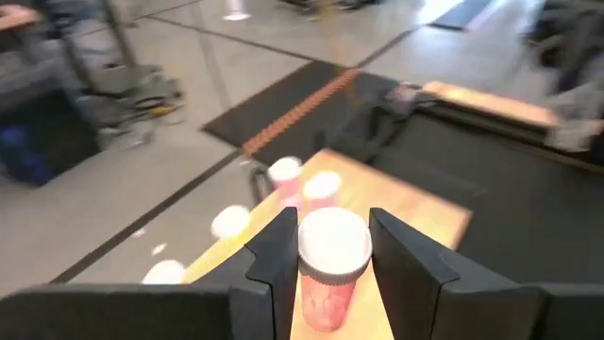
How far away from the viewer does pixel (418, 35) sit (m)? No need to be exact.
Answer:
3.38 meters
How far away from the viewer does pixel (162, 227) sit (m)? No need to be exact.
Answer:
1.62 meters
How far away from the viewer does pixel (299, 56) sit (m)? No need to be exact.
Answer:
3.10 meters
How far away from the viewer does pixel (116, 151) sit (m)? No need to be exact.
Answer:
2.11 meters
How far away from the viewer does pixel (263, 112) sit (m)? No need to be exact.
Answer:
2.34 meters
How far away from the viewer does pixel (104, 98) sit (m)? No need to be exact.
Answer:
2.57 meters
